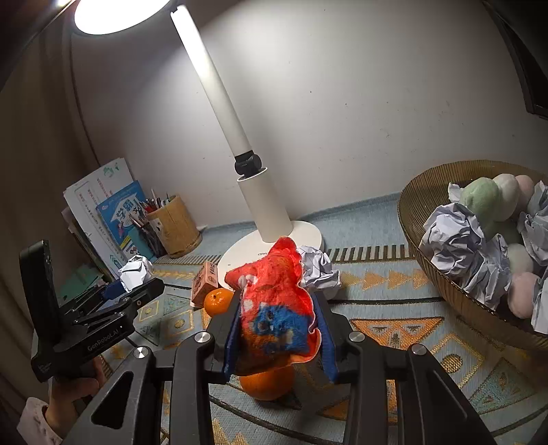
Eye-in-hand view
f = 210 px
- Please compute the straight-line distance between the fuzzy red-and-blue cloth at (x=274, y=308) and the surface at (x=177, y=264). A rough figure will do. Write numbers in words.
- Three hundred seventy-five millimetres.
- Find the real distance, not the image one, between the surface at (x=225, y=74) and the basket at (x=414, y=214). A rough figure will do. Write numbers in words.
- Three hundred twenty-eight millimetres.
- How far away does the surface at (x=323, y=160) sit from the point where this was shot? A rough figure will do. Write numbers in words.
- Two hundred eighty-two millimetres.
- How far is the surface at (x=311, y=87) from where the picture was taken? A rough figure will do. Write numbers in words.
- Two hundred twenty-four millimetres.
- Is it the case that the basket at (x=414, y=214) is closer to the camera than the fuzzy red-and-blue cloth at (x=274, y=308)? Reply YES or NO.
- NO.
